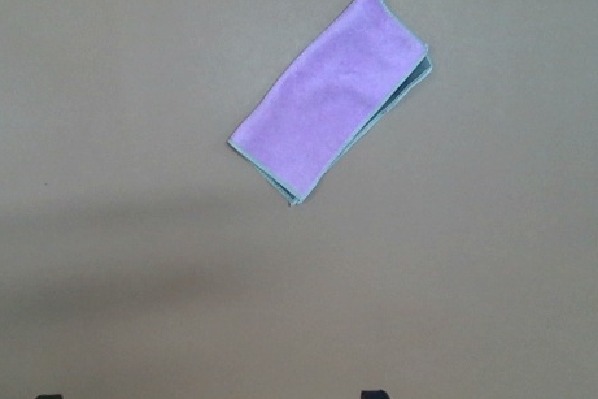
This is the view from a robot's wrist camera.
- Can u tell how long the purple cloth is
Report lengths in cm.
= 23.8
